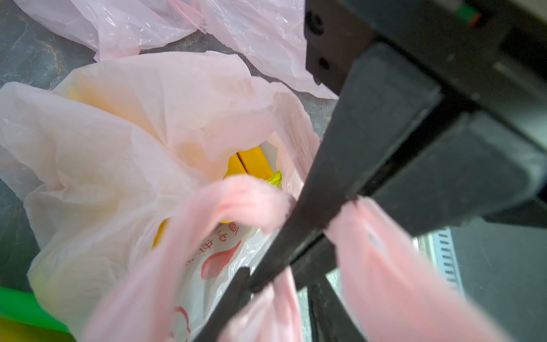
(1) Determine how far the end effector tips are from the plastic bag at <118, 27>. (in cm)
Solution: 36.5 centimetres.
